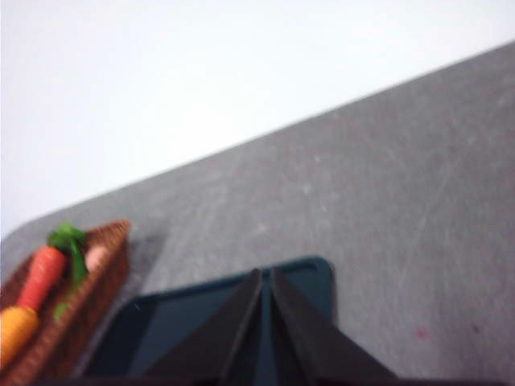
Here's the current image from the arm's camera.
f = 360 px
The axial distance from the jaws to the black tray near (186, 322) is 19.6cm.
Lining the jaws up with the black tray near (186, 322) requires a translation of 8.0cm left and 18.9cm down.
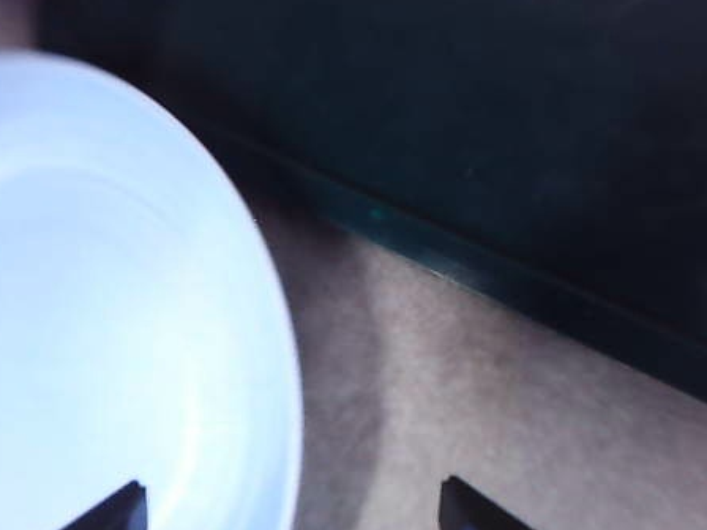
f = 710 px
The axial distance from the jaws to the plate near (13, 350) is 11.3cm.
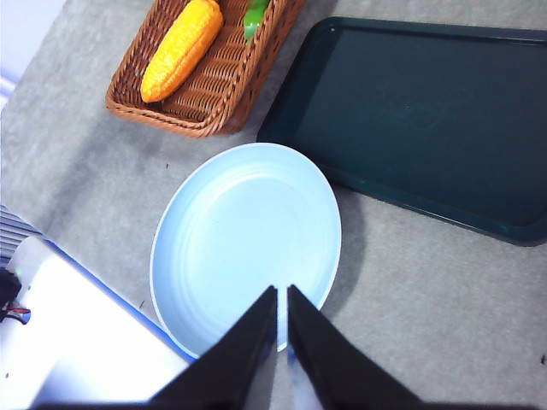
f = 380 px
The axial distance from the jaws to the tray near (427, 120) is 21.1cm.
